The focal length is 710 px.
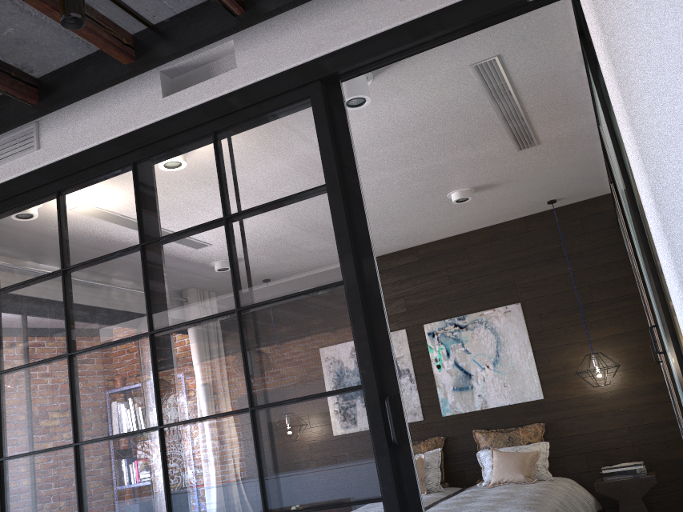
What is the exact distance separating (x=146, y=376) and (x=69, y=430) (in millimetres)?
442

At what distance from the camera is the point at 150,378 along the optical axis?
2829mm

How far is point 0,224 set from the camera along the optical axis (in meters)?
3.31

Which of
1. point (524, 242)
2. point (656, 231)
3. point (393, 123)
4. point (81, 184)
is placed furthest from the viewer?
point (524, 242)

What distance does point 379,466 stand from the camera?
94.1 inches

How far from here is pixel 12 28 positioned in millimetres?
2668

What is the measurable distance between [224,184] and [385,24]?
0.88 meters

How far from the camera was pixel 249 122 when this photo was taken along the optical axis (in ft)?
9.35

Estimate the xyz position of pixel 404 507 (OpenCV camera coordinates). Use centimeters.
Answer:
(21, 84, 238)

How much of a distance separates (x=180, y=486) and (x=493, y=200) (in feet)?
13.1

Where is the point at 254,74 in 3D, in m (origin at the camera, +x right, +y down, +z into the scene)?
(-0.35, -0.73, 2.84)

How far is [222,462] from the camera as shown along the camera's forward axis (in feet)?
8.65

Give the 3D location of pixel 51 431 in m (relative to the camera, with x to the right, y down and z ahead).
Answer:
(-1.23, 0.74, 2.98)

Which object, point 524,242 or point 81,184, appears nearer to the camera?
point 81,184

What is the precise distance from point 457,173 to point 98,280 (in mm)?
2915

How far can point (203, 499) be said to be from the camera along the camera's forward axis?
8.66 ft

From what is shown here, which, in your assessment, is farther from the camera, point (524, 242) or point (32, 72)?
point (524, 242)

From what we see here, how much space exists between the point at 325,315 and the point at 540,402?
4.24 metres

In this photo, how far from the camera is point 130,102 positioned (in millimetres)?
3074

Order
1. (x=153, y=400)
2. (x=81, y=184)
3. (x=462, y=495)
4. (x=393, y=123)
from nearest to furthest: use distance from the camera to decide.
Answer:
(x=153, y=400) < (x=81, y=184) < (x=393, y=123) < (x=462, y=495)

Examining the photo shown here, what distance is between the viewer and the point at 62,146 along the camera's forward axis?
3.19 m

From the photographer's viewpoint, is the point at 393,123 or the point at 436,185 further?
the point at 436,185

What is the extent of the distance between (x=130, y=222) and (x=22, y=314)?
0.69 m
